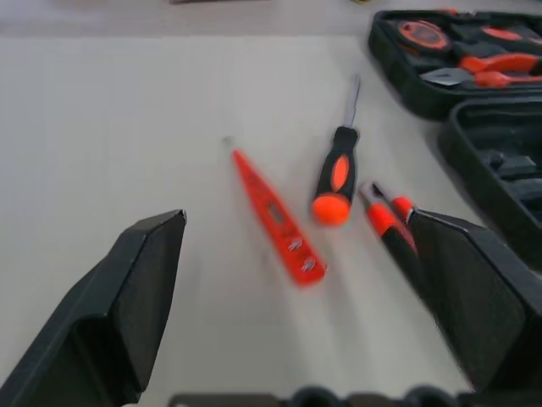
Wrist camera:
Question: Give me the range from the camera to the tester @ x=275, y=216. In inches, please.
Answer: Approximately 7.6 inches.

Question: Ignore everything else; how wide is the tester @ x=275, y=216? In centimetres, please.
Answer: Just about 1.7 centimetres.

